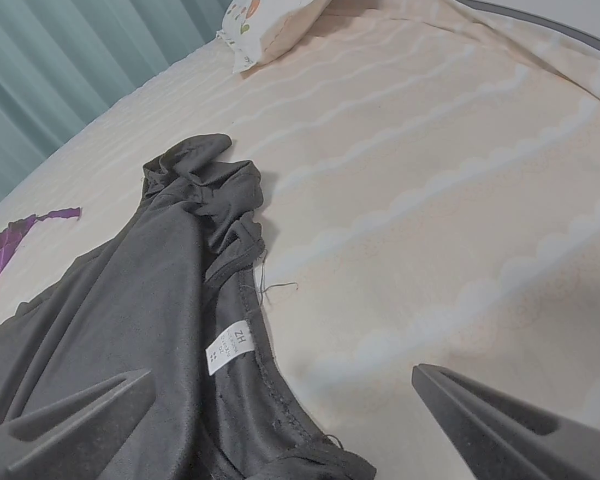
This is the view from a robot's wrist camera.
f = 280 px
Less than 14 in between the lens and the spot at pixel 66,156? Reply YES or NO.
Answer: NO
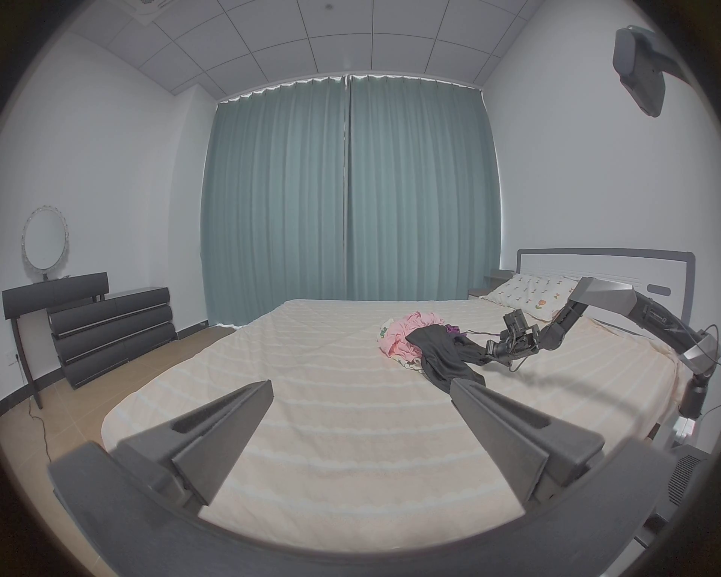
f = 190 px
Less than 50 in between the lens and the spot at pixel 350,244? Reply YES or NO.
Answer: NO
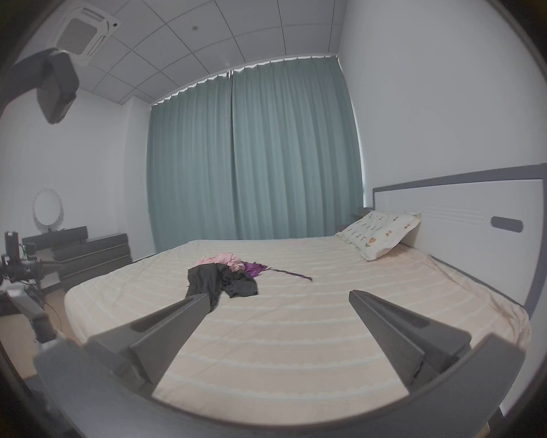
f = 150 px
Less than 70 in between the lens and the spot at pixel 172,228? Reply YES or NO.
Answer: NO
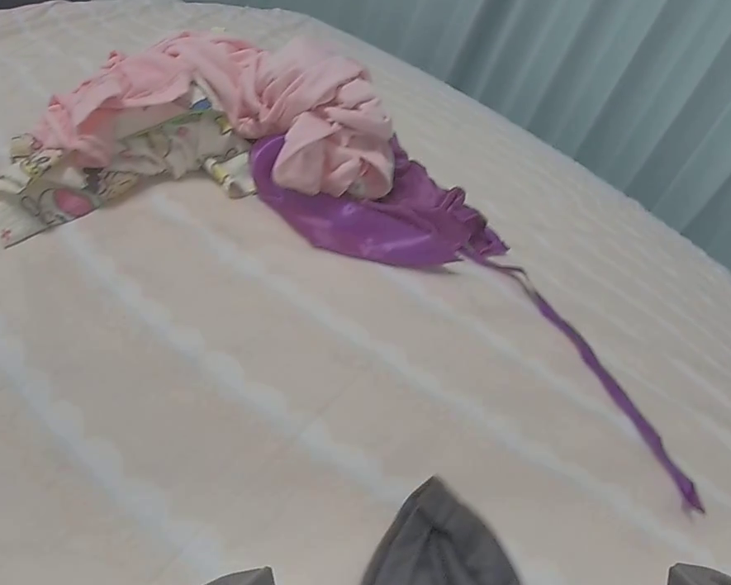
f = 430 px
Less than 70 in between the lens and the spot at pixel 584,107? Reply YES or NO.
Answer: YES
